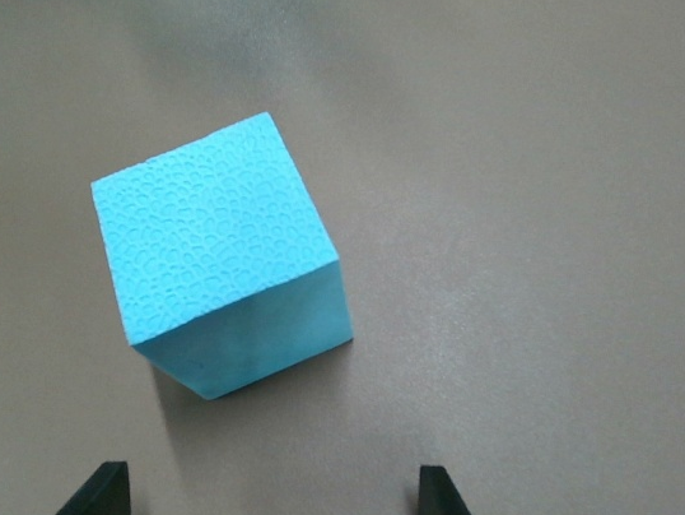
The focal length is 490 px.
Is the landmark cube at (x=219, y=249) positioned to the left or right of the gripper in this frame? Answer in JSON.
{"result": "left"}
How much do I need to move up or down, in my own frame, to center the gripper on the landmark cube at (x=219, y=249) in metres? Roughly is fine. Answer in JSON. Positive means up.
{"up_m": 0.08}
Need depth of the landmark cube at (x=219, y=249) from the camera. (Unit: metres) Roughly is fine. Answer in JSON.
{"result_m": 0.14}
